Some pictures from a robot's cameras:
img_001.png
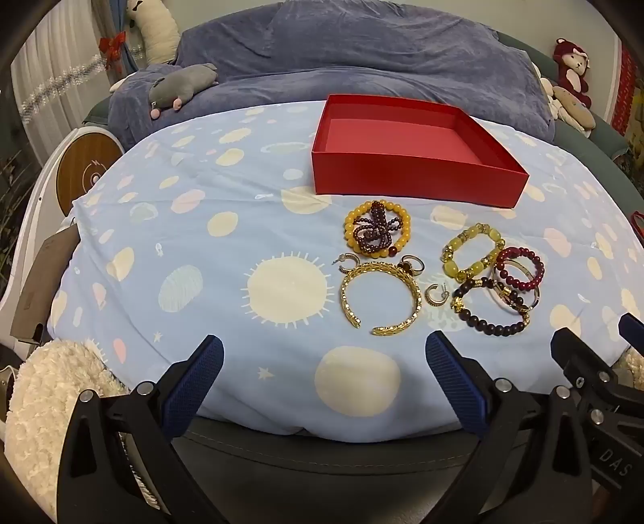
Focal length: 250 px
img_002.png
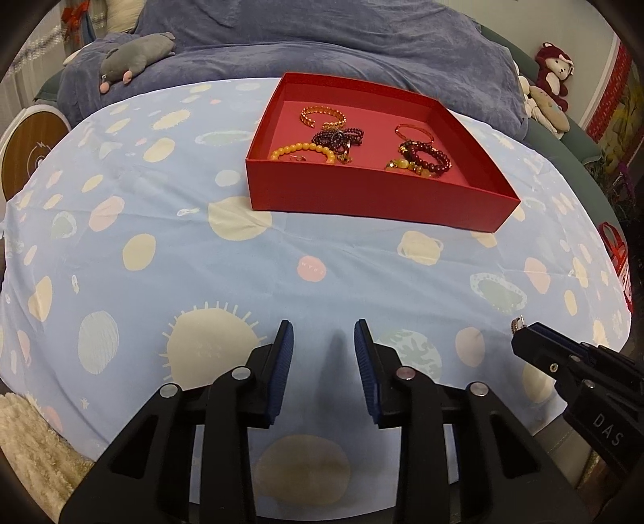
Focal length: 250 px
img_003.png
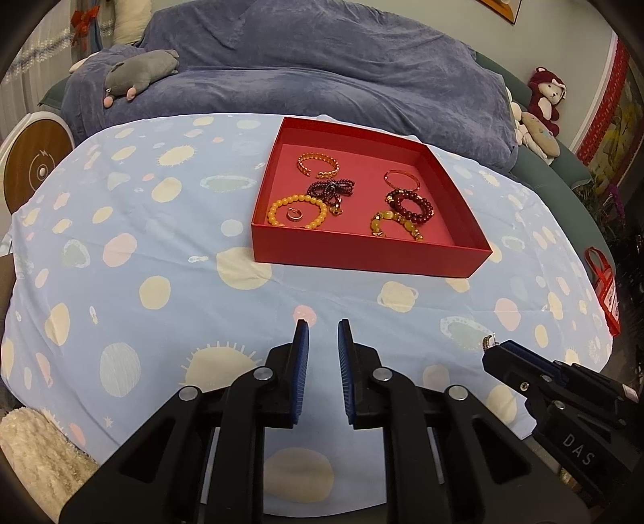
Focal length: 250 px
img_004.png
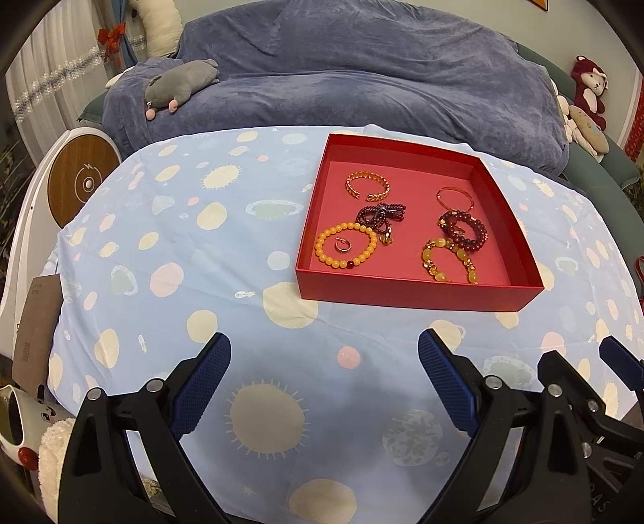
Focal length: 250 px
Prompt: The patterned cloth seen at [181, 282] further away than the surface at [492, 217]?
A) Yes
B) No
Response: B)

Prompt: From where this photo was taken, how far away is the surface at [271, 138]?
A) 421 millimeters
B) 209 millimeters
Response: A)

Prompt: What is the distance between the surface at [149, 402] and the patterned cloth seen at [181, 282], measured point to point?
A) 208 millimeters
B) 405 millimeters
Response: A)

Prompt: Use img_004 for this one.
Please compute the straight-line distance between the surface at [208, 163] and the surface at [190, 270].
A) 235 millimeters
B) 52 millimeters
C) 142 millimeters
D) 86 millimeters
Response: A)

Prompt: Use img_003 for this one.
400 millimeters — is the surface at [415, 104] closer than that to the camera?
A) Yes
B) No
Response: B)

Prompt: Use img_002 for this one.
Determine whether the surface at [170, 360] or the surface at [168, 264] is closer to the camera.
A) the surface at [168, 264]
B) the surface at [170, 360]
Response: B)

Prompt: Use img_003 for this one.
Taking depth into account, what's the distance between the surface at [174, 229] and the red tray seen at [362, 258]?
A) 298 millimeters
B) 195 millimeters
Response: B)

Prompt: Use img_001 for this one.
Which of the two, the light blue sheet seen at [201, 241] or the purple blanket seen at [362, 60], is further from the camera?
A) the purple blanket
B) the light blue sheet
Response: A)

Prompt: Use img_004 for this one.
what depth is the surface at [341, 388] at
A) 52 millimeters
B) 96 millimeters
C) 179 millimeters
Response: C)

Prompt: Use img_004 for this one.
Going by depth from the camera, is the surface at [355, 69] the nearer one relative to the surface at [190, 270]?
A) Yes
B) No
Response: B)

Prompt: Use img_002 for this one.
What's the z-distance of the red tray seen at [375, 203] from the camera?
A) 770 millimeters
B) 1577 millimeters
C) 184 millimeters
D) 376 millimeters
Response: C)

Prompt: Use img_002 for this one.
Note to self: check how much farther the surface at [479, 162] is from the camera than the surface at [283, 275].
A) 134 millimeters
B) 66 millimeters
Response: B)

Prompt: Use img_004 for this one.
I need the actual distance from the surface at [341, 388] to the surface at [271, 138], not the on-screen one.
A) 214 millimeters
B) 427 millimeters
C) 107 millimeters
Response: B)

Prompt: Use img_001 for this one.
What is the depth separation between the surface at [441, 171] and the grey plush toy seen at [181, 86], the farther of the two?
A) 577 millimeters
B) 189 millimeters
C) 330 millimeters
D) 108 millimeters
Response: A)

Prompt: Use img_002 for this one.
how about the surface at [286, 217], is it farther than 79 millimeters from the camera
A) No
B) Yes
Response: B)

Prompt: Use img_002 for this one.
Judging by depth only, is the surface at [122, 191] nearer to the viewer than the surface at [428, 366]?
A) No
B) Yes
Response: A)

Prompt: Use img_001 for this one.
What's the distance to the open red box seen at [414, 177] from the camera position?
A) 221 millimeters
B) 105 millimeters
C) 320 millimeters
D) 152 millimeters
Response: A)

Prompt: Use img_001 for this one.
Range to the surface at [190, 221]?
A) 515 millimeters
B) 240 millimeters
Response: B)

